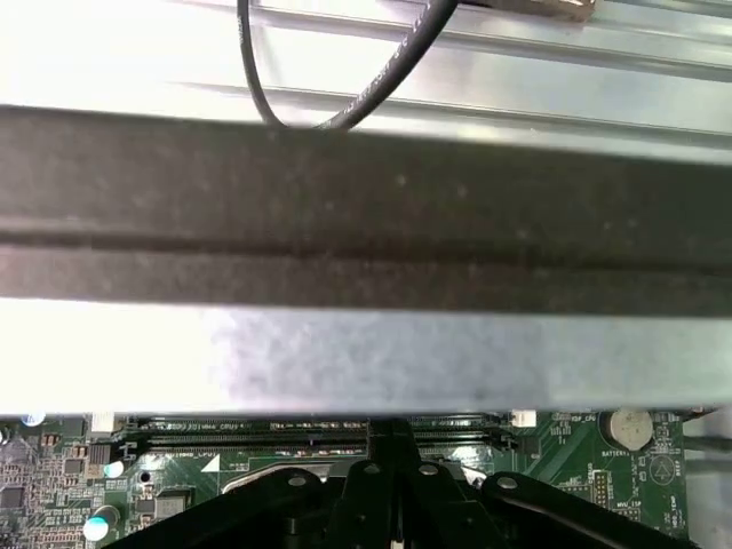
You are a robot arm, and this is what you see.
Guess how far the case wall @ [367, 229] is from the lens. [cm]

2.9 cm

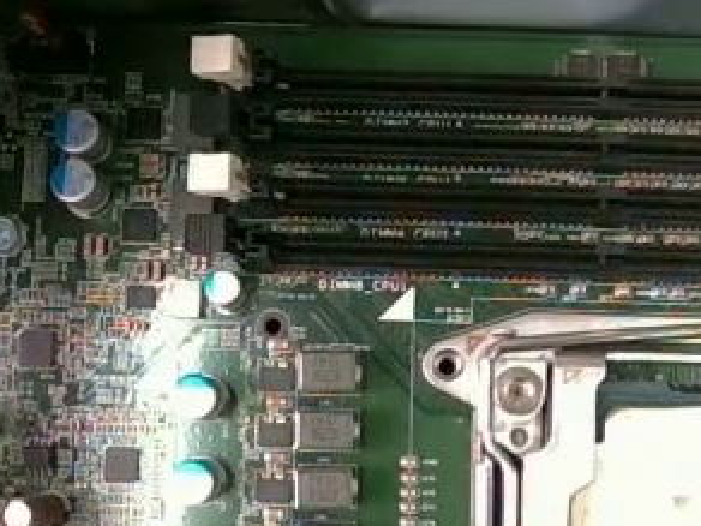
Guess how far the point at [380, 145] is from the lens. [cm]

18.2 cm

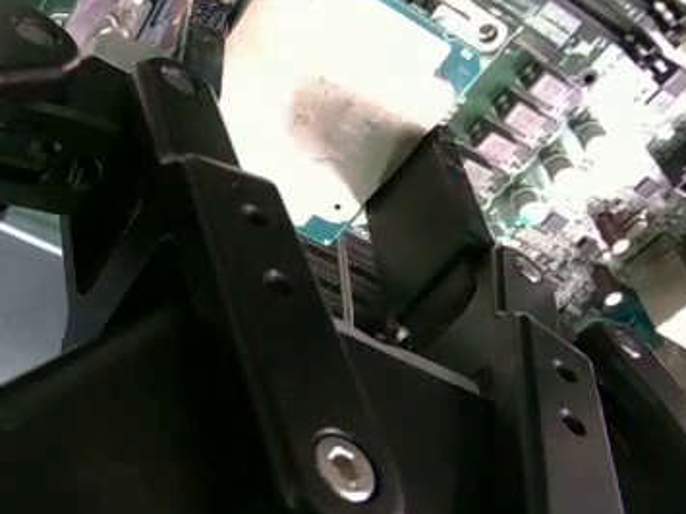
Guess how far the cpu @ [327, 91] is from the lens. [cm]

14.9 cm

